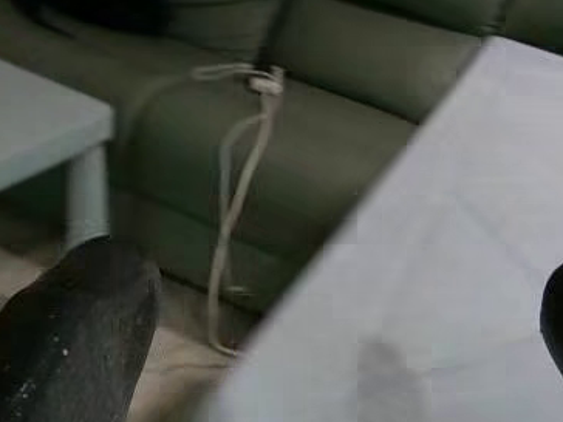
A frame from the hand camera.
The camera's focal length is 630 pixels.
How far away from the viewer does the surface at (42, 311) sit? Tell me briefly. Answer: 7.4 cm.
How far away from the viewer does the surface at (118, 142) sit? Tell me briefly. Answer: 112.3 cm.
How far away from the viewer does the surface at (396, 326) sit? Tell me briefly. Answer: 21.5 cm.
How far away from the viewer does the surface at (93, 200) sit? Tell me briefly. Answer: 100.7 cm.
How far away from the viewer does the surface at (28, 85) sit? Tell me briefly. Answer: 97.4 cm.
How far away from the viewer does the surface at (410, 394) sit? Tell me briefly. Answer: 18.7 cm.
